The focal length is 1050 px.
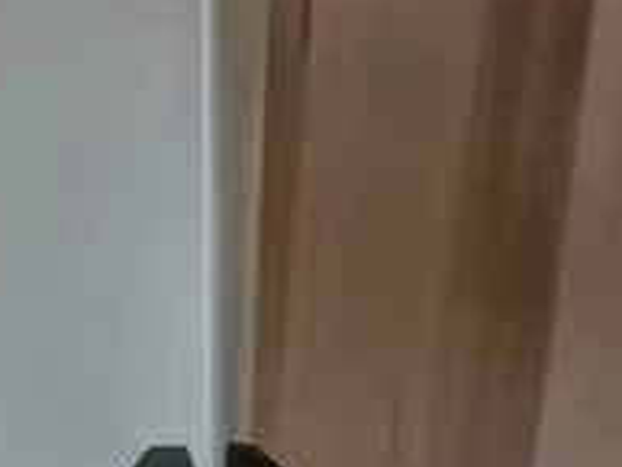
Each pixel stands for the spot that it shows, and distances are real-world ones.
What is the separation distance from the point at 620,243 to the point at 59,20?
96 mm

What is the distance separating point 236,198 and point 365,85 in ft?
0.092

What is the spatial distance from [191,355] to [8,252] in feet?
0.112

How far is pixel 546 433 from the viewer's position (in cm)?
18.5

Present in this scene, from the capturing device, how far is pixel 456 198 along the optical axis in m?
0.179

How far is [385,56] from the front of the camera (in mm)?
177

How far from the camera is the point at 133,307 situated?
0.546 ft

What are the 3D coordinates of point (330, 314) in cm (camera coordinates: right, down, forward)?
(0.3, 1.4, 18.2)

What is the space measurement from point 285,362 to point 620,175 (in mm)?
62

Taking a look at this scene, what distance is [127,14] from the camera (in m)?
0.159

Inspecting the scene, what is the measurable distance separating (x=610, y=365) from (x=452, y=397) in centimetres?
2.6

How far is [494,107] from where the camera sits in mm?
177

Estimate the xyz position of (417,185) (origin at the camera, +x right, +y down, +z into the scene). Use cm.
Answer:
(1.6, -0.8, 17.9)

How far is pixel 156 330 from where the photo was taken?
0.168 m

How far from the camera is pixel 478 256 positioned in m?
0.181

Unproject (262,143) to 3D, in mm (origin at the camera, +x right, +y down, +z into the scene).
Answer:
(-9, -15, 179)

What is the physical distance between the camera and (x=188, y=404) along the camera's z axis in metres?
0.170
